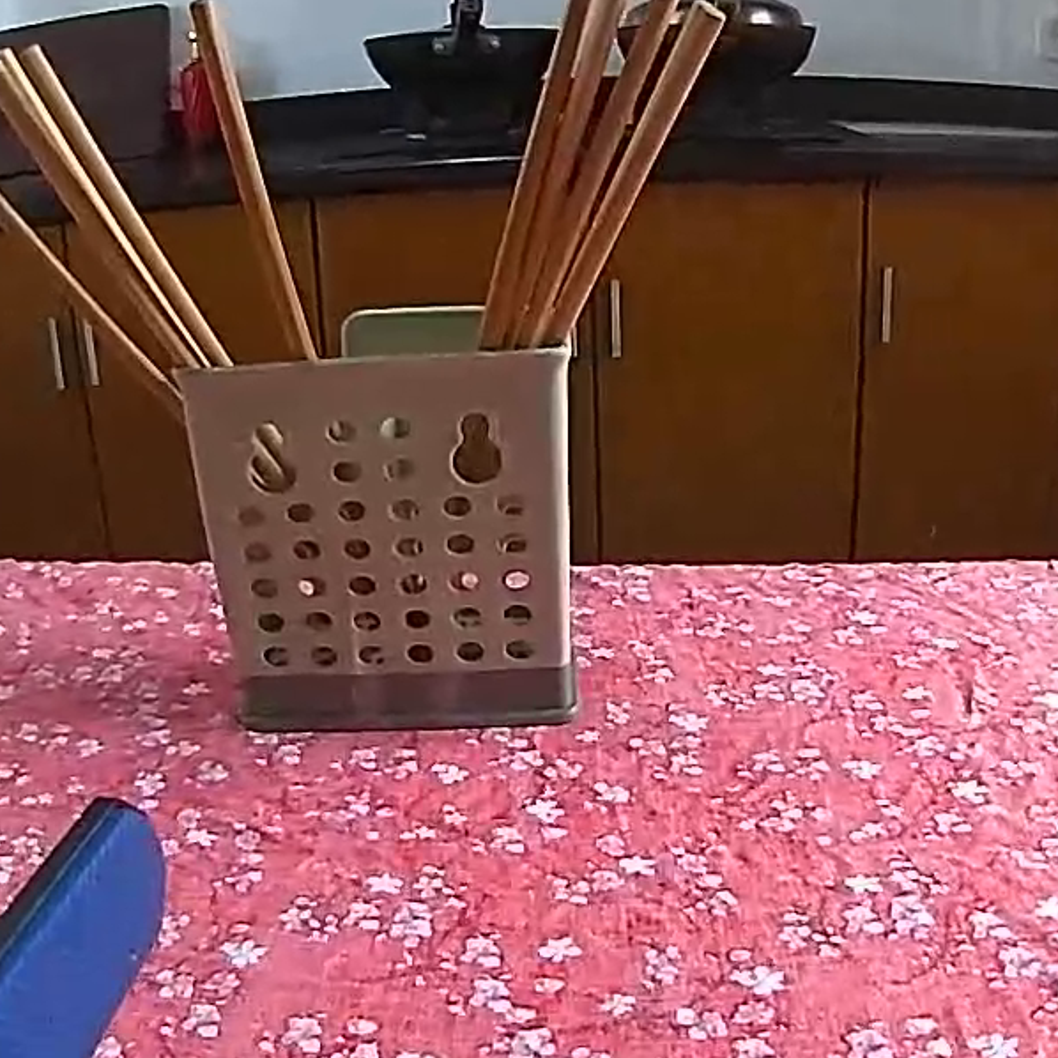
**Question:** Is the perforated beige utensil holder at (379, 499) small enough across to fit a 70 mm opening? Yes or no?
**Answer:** No.

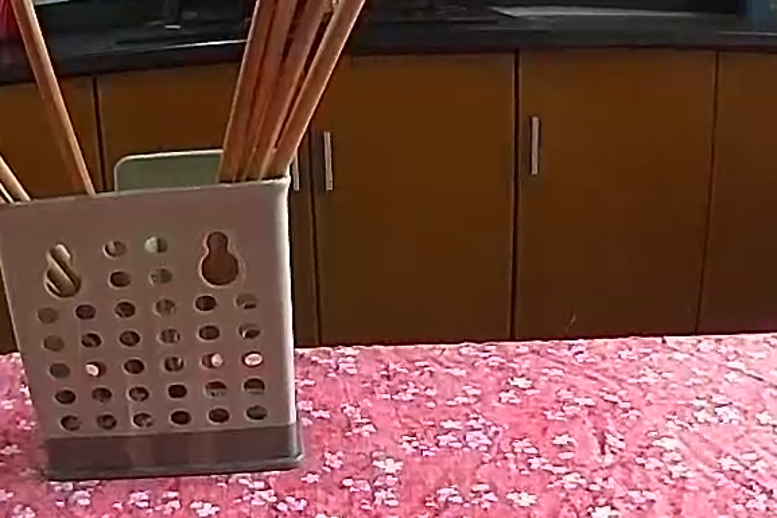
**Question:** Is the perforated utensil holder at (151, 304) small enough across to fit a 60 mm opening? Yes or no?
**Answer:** No.

